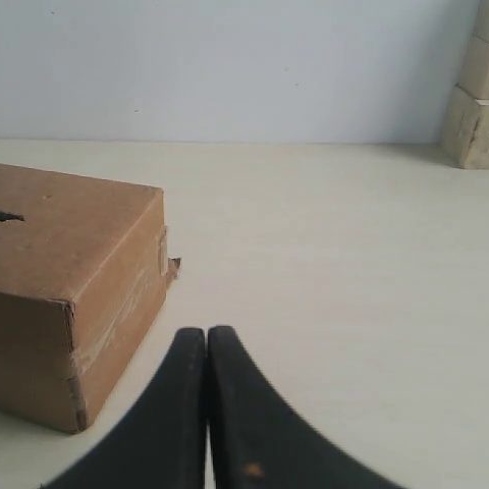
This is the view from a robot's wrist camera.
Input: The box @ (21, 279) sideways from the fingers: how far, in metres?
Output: The left/right displacement of the box @ (21, 279) relative to the tool tip is 0.09 metres left.
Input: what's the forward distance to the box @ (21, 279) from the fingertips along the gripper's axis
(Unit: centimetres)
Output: The forward distance from the fingertips along the gripper's axis to the box @ (21, 279) is 14 centimetres.
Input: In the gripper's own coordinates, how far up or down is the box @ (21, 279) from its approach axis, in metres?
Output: In the gripper's frame, the vertical correction needed to align with the box @ (21, 279) is 0.05 metres down.
